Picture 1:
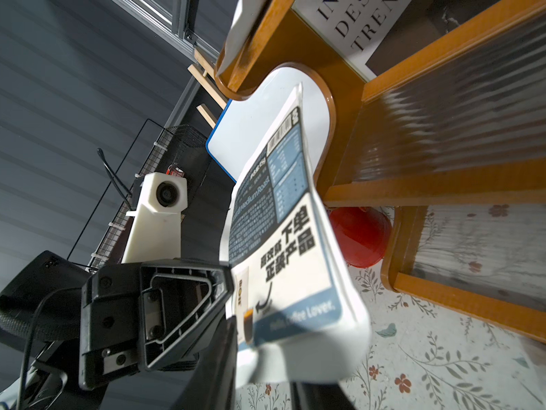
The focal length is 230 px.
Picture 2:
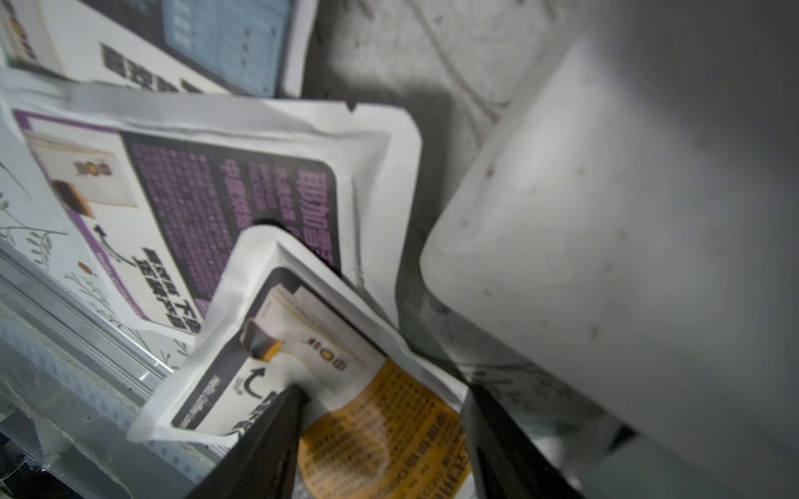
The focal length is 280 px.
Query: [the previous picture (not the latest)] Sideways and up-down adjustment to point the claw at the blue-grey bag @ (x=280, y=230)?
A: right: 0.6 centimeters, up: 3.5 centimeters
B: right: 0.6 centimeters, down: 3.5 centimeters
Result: A
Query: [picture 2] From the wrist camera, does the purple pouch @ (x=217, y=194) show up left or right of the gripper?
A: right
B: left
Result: B
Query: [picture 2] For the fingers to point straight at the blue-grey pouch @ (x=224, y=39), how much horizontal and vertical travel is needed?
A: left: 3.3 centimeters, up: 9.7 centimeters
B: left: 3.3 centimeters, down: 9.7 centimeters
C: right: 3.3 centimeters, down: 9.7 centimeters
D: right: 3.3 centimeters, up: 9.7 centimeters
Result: A
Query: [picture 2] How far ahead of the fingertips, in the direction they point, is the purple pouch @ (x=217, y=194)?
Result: 0.9 centimeters
